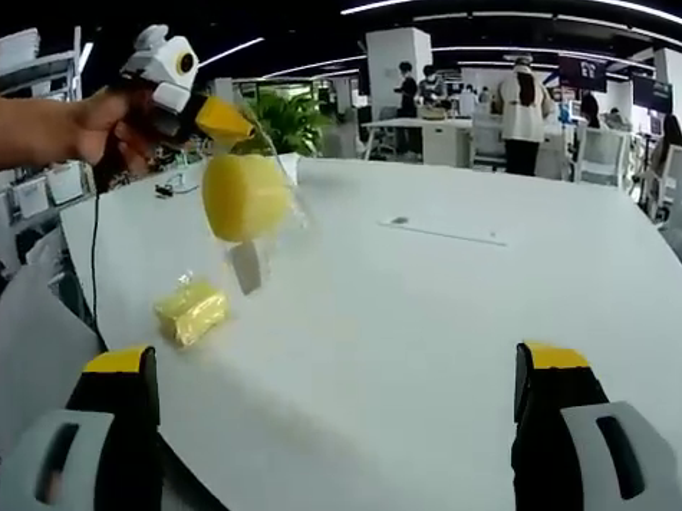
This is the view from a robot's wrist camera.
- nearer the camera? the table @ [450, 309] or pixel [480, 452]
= pixel [480, 452]
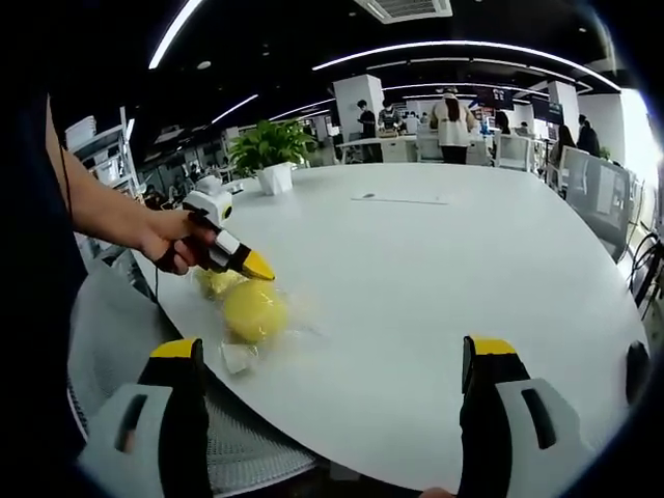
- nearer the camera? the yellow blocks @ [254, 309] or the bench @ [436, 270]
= yellow blocks
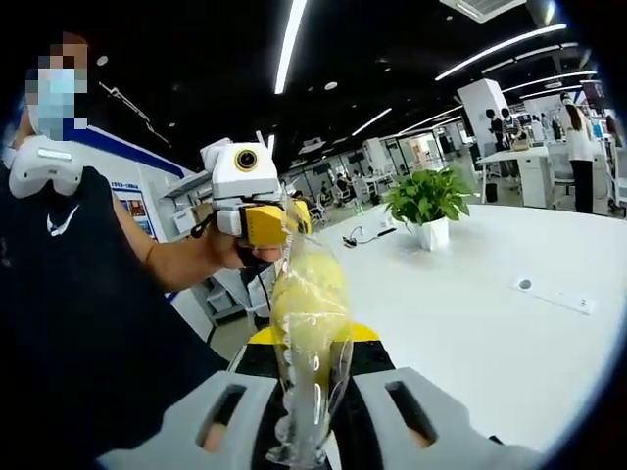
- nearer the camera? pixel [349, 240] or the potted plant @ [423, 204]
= potted plant @ [423, 204]
